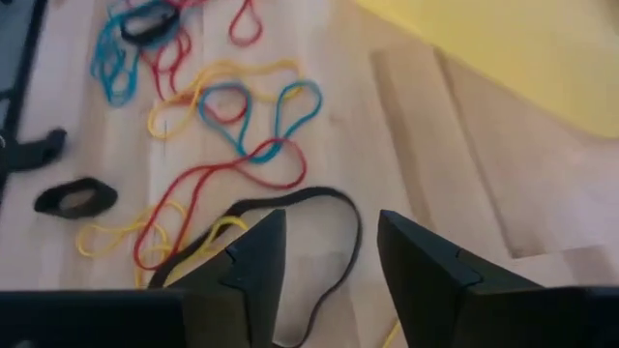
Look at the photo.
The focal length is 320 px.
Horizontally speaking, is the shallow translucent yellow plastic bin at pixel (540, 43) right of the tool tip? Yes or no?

yes

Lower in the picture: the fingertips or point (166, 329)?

point (166, 329)

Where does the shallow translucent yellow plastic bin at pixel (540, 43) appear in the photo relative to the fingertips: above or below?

above

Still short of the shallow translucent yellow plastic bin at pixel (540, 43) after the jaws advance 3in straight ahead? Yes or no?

yes

